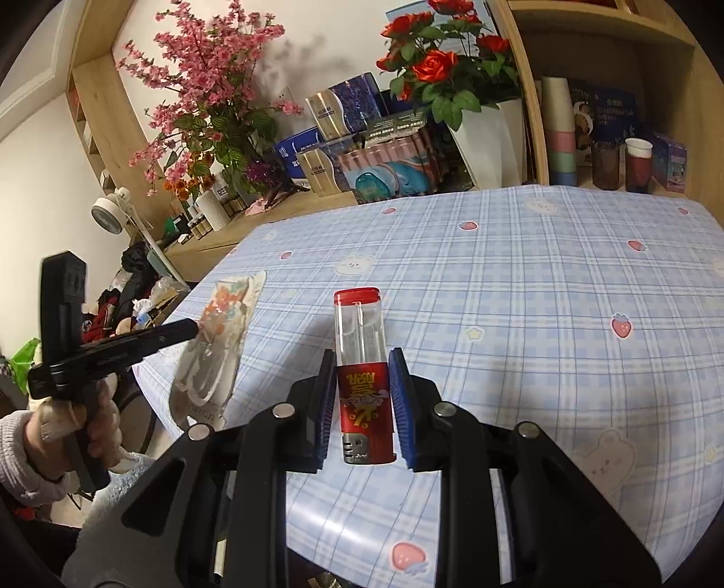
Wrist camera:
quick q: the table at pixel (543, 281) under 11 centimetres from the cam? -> no
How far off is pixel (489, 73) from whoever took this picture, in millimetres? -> 316 millimetres
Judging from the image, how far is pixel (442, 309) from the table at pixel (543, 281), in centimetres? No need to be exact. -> 12 centimetres
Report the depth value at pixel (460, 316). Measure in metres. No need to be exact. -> 0.28 metres
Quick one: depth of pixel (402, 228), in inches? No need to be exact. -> 18 inches
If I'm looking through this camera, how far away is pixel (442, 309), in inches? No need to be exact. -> 12 inches
